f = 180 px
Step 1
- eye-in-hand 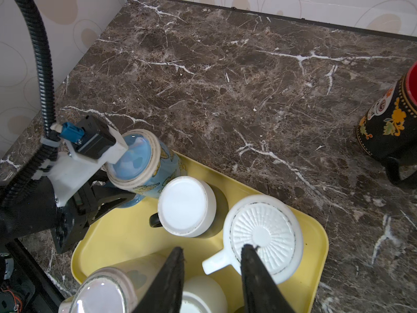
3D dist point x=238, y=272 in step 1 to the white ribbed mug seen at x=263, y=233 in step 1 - 5.0cm
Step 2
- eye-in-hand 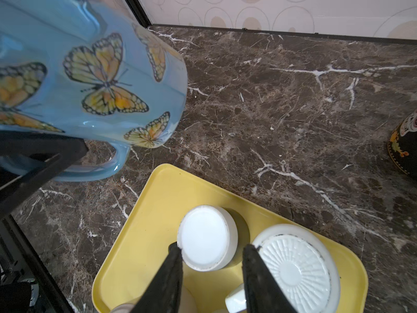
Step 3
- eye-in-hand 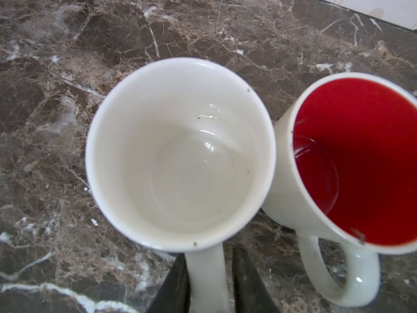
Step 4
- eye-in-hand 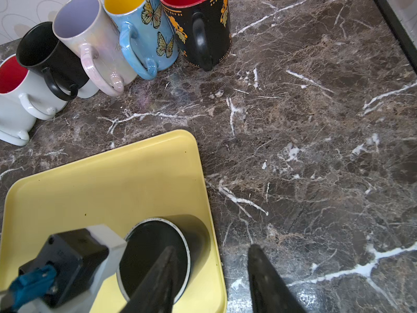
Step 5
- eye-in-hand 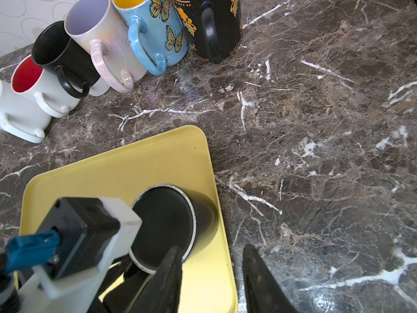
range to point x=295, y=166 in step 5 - 24.9cm
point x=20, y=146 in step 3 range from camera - 16.4cm
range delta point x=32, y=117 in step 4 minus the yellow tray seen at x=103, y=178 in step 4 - 6.3cm
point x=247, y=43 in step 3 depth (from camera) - 20.0cm
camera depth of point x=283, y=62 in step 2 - 39.6cm
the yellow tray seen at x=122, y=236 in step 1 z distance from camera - 33.5cm
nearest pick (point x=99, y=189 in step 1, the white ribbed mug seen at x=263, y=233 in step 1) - the white ribbed mug seen at x=263, y=233 in step 1
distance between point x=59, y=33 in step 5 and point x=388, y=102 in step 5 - 55.5cm
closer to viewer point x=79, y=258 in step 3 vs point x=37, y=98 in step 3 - point x=79, y=258 in step 3
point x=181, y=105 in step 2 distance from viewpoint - 12.3cm
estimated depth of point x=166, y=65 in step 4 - 34.6cm
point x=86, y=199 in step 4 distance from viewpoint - 31.9cm
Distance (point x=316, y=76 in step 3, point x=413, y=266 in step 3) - 18.5cm
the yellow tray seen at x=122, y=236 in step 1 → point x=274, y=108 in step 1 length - 37.4cm
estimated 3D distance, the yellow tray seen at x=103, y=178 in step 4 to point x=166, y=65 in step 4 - 23.4cm
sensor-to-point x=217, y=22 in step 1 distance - 46.5cm
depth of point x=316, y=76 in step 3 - 19.0cm
